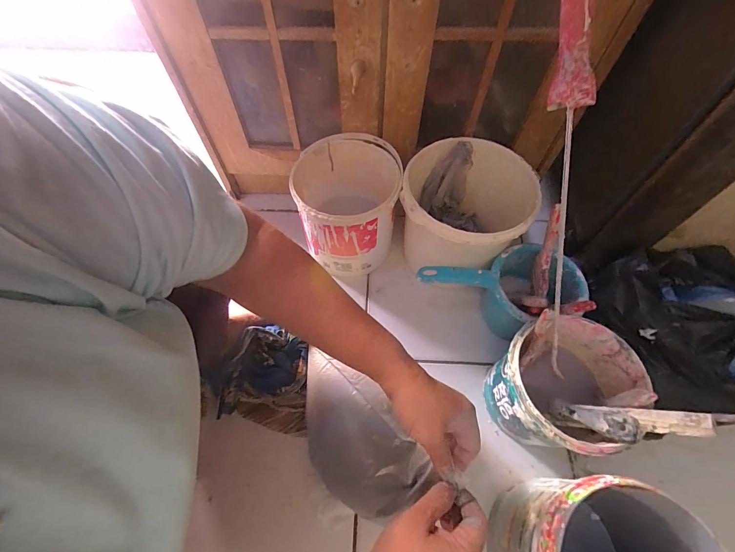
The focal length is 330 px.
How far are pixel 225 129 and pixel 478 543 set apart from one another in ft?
2.21

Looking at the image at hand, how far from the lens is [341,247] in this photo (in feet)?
1.89

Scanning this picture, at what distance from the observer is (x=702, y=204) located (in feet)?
1.39

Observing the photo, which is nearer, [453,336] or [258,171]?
[453,336]

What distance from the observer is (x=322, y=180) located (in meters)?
0.64

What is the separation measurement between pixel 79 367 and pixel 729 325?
1.915 ft

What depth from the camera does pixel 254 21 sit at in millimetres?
473

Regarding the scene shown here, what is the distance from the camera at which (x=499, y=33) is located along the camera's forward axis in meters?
0.47

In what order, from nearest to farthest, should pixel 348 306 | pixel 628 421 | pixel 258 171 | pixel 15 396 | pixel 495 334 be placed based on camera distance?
pixel 15 396 < pixel 348 306 < pixel 628 421 < pixel 495 334 < pixel 258 171

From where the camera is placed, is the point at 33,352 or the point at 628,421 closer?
the point at 33,352

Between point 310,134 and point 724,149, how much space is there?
22.77 inches

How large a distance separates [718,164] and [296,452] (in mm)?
661

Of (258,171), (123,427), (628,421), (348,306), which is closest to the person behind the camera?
(123,427)

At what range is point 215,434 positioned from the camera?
0.51m

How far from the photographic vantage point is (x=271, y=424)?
520mm

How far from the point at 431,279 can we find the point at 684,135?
1.185 feet

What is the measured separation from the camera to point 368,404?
1.454 ft

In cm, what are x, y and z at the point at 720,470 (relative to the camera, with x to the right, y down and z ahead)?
(52.6, 29.0, 49.8)

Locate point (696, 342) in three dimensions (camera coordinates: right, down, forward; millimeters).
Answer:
(374, 75, 380)

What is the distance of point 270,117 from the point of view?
574 mm

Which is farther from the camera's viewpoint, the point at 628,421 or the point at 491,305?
the point at 491,305

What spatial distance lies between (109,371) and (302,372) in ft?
1.23

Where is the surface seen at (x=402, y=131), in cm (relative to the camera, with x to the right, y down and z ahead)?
(6.3, -25.5, 59.2)
